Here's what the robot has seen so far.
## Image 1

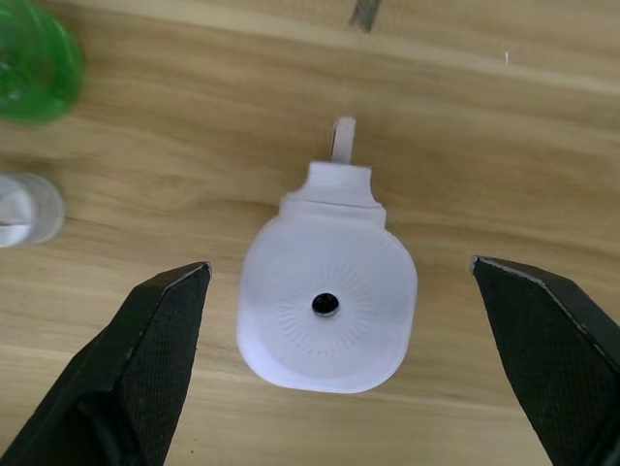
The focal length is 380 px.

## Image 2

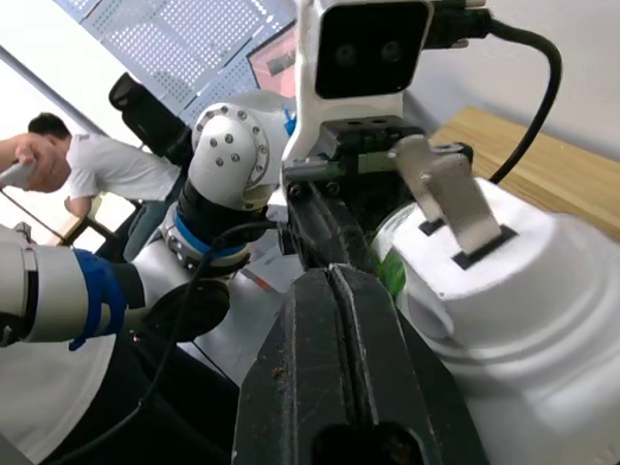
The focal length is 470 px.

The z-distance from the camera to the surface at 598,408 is 7.0 cm.
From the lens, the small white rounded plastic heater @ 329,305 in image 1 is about 11.0 cm away.
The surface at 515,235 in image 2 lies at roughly 8.3 cm from the camera.
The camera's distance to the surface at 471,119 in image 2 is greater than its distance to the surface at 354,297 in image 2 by 54.7 cm.
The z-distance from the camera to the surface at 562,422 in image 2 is 7.1 cm.
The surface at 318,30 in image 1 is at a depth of 15.1 cm.
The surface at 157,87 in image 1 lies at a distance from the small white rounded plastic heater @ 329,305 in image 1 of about 11.1 cm.
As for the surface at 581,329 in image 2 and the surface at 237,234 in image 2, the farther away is the surface at 237,234 in image 2.
